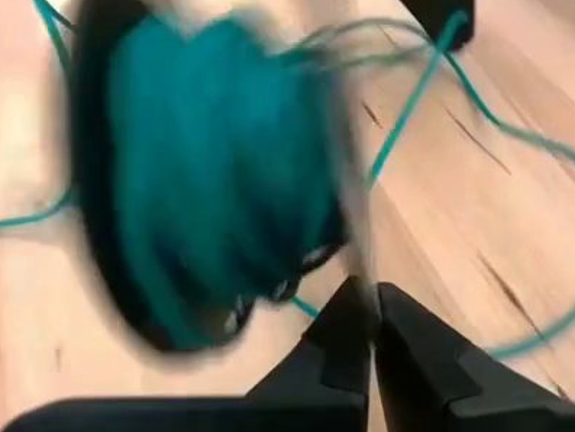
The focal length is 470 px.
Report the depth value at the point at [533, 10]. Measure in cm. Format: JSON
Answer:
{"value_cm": 20.9}
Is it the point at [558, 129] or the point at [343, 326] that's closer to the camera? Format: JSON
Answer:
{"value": "point at [343, 326]"}
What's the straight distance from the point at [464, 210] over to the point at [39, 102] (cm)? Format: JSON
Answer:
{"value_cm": 18.5}
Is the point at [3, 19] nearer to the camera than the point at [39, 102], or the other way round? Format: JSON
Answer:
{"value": "point at [39, 102]"}
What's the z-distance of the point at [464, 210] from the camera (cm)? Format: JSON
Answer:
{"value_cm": 15.6}
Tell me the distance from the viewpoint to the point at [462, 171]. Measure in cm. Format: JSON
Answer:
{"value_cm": 16.5}
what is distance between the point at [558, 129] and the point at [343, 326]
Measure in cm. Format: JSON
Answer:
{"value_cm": 14.0}
